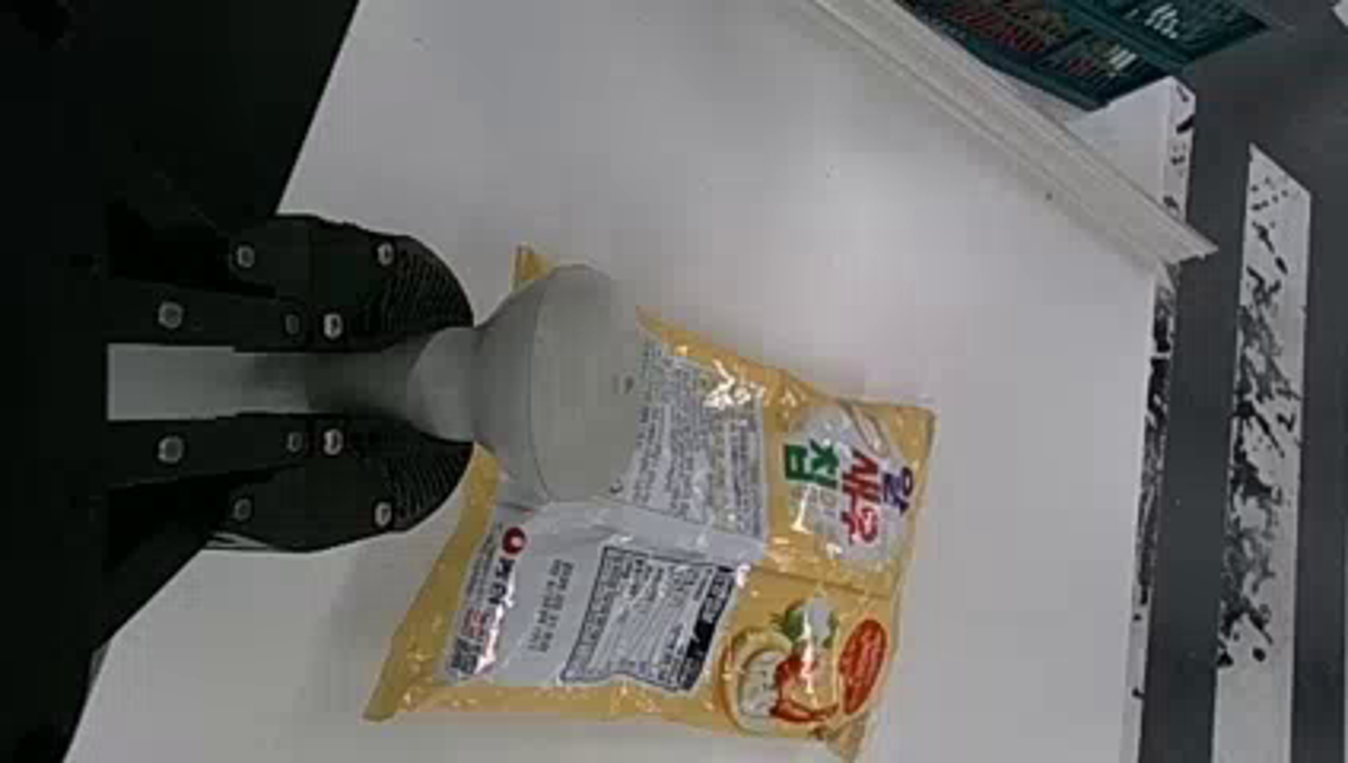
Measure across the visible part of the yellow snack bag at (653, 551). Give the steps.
Actual span ≈ 17.0 cm
Edge pixels: (624, 717), (692, 335)
Span in the image = √((692 - 624)² + (717 - 335)²) = 388 px
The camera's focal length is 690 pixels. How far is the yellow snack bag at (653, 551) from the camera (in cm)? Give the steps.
Depth = focal length × actual span / span in the image = 690 × 17.0 / 388 = 30.2 cm
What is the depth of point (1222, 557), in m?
1.942
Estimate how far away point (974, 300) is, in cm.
46.4
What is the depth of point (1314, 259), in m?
2.369
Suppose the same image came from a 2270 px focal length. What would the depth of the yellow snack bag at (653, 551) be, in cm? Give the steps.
Depth = focal length × actual span / span in the image = 2270 × 17.0 / 388 = 99.5 cm
